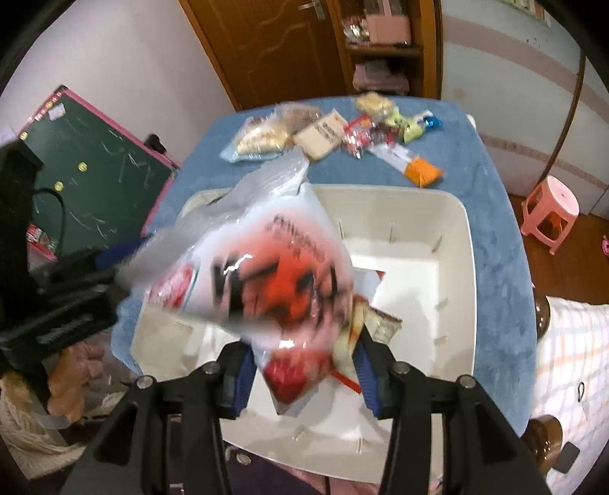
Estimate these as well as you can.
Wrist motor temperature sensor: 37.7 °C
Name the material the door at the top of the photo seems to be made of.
Brown wood
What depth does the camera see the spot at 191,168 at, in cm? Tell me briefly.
About 46.3 centimeters from the camera.
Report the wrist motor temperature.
37.7 °C
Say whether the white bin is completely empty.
No, packages are in it.
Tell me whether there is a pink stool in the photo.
Yes, a pink stool stands on the floor at the right.
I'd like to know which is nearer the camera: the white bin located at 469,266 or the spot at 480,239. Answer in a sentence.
The white bin located at 469,266 is nearer the lens.
